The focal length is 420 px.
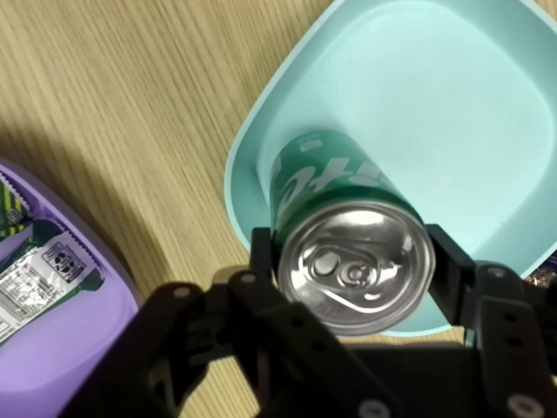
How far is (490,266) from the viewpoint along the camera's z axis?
0.422 feet

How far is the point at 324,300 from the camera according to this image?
15.3 cm

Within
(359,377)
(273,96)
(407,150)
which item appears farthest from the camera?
(407,150)

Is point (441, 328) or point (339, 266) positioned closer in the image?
point (339, 266)

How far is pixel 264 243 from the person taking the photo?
15.4 centimetres

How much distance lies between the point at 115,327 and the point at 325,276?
19.8 centimetres

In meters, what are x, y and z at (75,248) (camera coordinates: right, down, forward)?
(-0.123, 0.024, 0.255)

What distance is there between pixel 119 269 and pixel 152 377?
0.174 metres

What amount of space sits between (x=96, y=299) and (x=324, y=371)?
0.244 m

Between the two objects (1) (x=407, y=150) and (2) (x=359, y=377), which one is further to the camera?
(1) (x=407, y=150)

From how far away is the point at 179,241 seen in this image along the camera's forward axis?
26.9 centimetres

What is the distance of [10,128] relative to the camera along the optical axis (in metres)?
0.238

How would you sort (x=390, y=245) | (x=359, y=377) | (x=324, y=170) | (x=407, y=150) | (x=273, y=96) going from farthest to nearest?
(x=407, y=150) → (x=273, y=96) → (x=324, y=170) → (x=390, y=245) → (x=359, y=377)

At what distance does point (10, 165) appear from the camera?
0.221 metres

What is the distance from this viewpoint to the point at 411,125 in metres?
0.244

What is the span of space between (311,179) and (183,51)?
0.113m

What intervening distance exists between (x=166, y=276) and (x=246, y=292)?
18.0 cm

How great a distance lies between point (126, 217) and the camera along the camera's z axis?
0.858 ft

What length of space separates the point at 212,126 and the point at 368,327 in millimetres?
144

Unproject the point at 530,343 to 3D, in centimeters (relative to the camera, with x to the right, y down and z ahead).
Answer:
(5.0, 2.7, 8.6)

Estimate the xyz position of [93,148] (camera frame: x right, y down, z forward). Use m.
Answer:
(-0.108, -0.035, 0.245)

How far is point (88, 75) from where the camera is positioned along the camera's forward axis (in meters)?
0.229

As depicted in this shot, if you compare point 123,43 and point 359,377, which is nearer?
point 359,377
